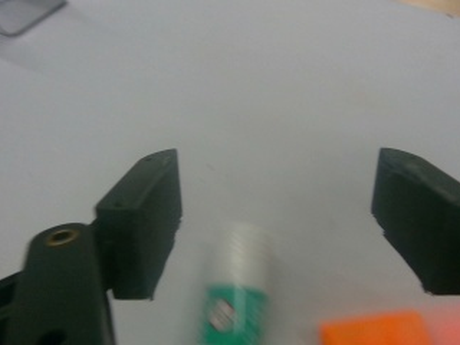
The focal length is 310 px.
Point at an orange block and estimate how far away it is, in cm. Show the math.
Position in the image: (396, 328)
Edge pixels: (321, 327), (424, 327)
Span in pixels = 424 − 321 = 103 px
True span ≈ 4.0 cm
Distance from the camera = focal length × true span ÷ span in pixels = 310 × 4.0 ÷ 103 = 12.0 cm
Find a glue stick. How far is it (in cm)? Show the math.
Position in the image: (237, 282)
Edge pixels: (207, 281), (267, 290)
Span in pixels = √((267 − 207)² + (290 − 281)²) = 61 px
True span ≈ 2.4 cm
Distance from the camera = focal length × true span ÷ span in pixels = 310 × 2.4 ÷ 61 = 12.2 cm
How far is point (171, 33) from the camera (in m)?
0.242
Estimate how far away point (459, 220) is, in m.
0.068
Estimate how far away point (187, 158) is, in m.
0.179
